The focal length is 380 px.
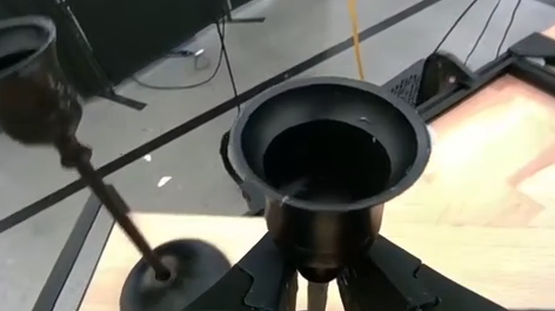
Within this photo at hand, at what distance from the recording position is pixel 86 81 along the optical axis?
199.9 cm

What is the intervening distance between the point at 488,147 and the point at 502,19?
199.9 cm

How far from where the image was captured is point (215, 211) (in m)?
1.457

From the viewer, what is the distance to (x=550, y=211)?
38.5 cm

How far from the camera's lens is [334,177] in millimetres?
94

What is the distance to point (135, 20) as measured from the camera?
200.6 cm

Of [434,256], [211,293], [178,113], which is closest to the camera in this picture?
[211,293]

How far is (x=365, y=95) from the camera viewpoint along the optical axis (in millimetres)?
84

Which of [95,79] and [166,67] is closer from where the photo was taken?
[95,79]

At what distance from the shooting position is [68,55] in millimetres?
1882

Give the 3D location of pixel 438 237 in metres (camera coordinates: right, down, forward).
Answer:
(0.097, 0.050, 0.229)

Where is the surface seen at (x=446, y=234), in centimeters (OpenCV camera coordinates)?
(10.3, 4.8, 23.0)

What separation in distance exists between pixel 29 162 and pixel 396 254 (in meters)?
2.114

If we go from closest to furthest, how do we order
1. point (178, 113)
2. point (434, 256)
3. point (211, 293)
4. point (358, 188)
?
point (211, 293) → point (358, 188) → point (434, 256) → point (178, 113)

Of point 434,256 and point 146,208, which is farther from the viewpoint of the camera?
point 146,208

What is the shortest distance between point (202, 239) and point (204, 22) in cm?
227.6

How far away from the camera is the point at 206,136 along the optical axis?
1.741 metres

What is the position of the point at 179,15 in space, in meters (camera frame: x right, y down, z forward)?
(-0.560, -0.795, 2.174)

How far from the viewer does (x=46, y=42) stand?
11.2cm

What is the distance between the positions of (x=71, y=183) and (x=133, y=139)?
33.5 centimetres

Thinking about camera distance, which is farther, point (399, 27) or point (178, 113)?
point (399, 27)

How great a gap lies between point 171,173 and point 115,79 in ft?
2.611

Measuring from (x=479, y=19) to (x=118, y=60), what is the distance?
1.966 metres
